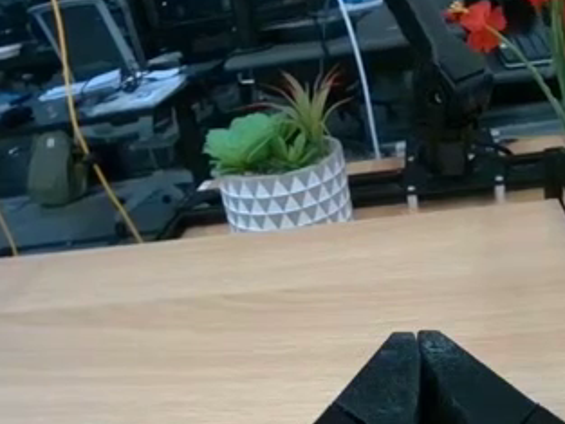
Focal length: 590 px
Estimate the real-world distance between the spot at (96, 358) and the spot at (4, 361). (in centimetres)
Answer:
5 cm.
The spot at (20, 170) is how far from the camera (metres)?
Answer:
3.66 m.
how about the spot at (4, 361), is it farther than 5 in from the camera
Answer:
Yes.
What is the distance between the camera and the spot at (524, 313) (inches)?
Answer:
10 in.
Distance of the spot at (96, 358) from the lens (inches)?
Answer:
12 in.
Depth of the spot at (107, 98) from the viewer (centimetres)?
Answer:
215 cm.
